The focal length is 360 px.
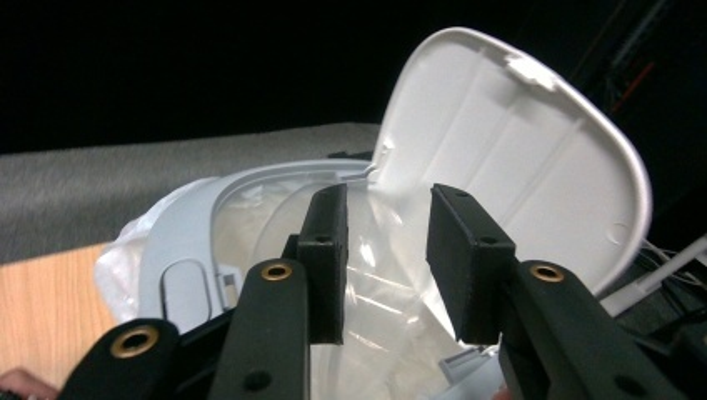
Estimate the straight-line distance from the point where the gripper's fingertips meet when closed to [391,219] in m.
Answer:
0.160

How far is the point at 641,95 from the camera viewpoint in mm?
1458

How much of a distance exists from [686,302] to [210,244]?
1951 millimetres

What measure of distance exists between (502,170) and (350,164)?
0.403 ft

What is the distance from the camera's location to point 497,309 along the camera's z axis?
7.9 centimetres

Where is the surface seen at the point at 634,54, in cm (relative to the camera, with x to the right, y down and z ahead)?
(117.5, -61.2, 149.4)

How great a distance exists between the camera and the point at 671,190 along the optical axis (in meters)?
1.191

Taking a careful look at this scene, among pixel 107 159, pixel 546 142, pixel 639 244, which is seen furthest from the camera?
pixel 107 159

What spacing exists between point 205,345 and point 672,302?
1986 mm

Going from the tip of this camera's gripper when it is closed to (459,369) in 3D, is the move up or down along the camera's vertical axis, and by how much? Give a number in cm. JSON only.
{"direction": "down", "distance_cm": 7.7}

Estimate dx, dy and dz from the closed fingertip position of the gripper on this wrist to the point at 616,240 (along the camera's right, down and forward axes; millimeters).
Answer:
(93, 7, 26)

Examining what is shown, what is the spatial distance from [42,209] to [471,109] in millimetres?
1477

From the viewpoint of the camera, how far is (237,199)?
24.9cm

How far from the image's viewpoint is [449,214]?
0.303 ft

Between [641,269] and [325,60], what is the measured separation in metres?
1.611

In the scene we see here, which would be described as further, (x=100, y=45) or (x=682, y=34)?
(x=682, y=34)

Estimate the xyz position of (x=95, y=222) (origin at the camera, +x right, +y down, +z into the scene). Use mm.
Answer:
(-855, 72, 1199)

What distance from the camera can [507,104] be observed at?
0.586 ft

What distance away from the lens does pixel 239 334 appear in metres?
0.056

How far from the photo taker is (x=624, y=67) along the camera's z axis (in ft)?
5.018

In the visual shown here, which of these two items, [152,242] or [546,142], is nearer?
[546,142]

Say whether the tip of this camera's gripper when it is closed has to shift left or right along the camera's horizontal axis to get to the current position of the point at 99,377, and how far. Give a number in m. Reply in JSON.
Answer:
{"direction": "left", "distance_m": 0.045}

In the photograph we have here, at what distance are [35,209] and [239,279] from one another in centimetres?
139.6

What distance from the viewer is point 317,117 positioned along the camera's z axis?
1563mm

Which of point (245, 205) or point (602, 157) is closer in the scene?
point (602, 157)

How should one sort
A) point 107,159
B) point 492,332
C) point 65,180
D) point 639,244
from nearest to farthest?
point 492,332 → point 639,244 → point 65,180 → point 107,159

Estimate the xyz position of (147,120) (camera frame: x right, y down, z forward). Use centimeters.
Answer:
(-71.5, -28.0, 125.8)
